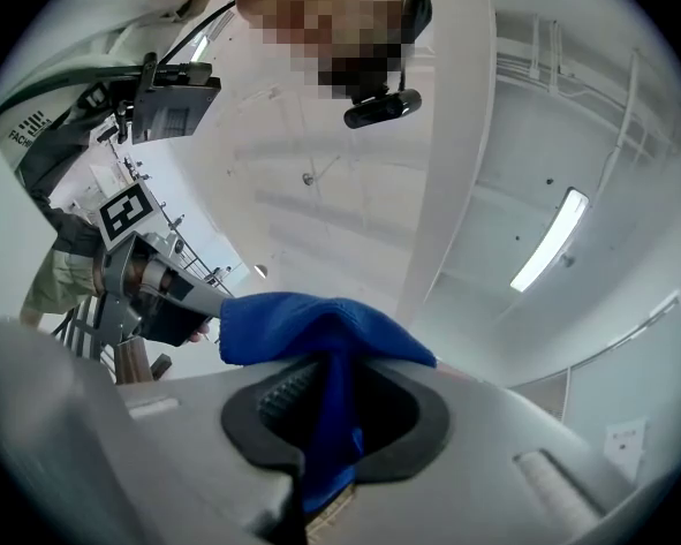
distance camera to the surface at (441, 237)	904 mm
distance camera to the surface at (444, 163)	631 mm
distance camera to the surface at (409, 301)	1520 mm
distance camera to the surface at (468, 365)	2038 mm
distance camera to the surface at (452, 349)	2272 mm
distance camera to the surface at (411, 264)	1202 mm
